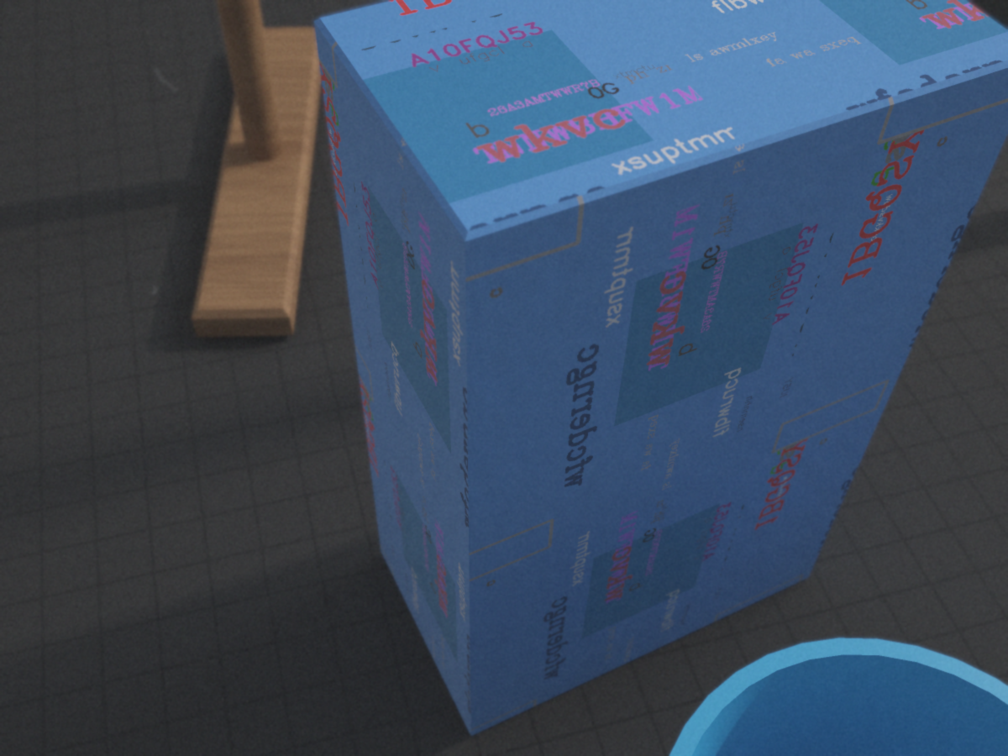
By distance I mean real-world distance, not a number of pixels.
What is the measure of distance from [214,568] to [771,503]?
147 millimetres

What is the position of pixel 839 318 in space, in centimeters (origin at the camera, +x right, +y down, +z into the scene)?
(6.2, -1.1, 20.2)

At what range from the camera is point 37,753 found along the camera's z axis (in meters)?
0.260

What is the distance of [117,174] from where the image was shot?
0.398 m

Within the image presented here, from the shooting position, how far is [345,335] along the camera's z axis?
34.9 centimetres

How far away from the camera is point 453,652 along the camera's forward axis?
9.78 inches

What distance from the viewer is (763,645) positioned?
282 millimetres

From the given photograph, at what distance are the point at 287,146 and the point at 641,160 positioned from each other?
10.33 inches

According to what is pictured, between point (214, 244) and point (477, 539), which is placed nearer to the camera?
point (477, 539)

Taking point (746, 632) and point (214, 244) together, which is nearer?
point (746, 632)

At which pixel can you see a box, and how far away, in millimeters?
(635,297), 168 millimeters

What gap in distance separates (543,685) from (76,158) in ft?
0.876

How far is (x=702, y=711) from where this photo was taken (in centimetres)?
17.6

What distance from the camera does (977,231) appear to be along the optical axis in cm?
38.6

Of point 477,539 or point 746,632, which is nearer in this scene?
point 477,539

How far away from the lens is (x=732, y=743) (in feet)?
0.622

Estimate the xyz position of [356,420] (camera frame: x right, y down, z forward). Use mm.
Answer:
(-44, 13, 327)

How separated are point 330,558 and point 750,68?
181 mm
